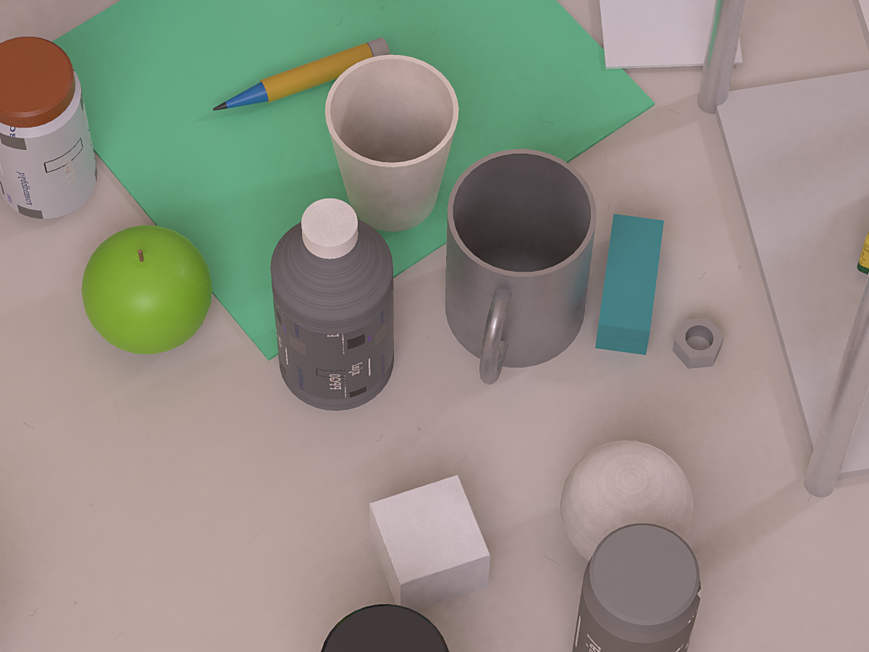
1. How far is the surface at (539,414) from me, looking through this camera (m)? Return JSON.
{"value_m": 1.53}
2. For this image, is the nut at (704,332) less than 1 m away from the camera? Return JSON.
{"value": false}
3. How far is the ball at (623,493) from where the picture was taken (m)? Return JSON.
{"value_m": 1.42}
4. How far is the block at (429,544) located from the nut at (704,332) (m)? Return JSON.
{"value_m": 0.23}
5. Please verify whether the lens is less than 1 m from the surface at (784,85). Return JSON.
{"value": false}
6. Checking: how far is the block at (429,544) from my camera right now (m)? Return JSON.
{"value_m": 1.44}
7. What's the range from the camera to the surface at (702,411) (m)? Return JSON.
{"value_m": 1.53}
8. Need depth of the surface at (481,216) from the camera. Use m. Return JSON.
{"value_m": 1.53}
